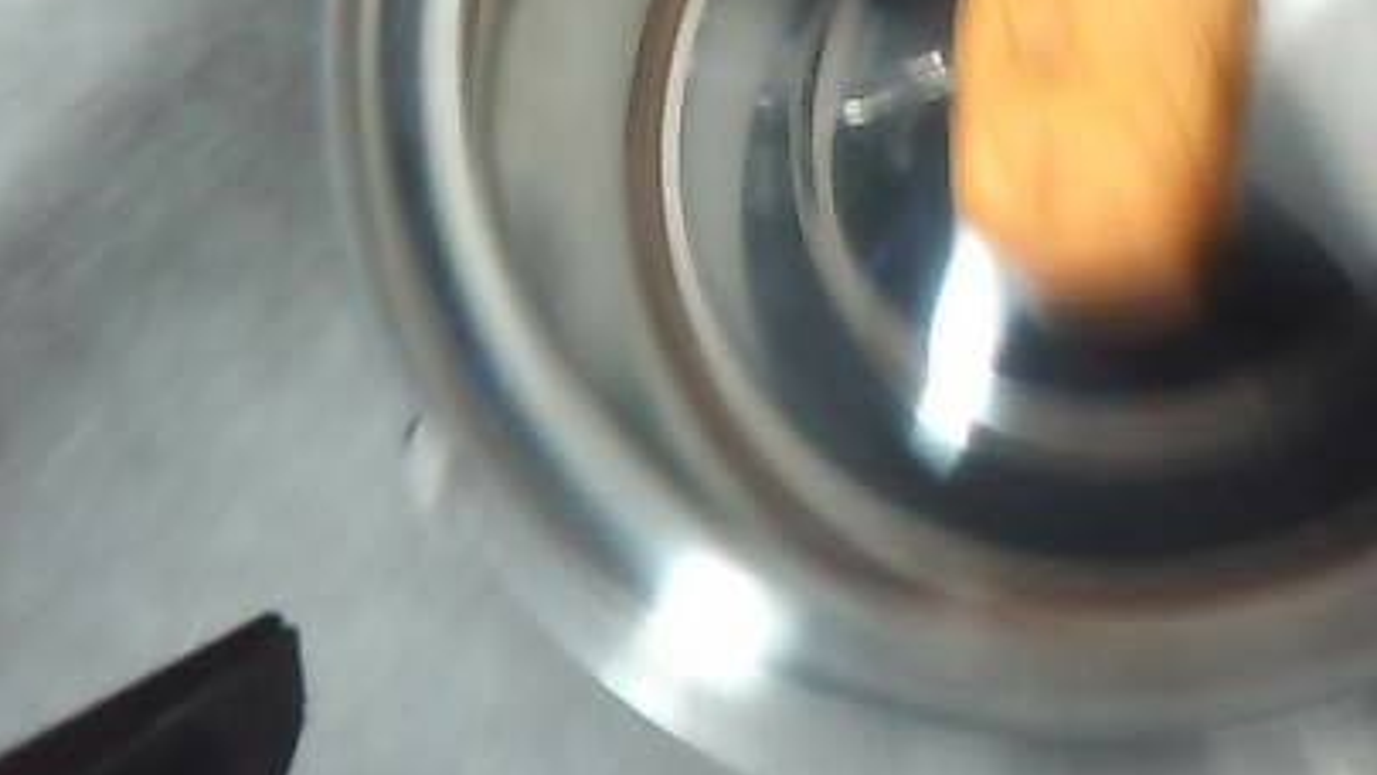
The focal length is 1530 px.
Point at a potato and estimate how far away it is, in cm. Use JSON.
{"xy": [1110, 42], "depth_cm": 25.5}
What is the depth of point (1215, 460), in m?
0.316
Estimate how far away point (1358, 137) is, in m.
0.310
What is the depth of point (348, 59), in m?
0.245
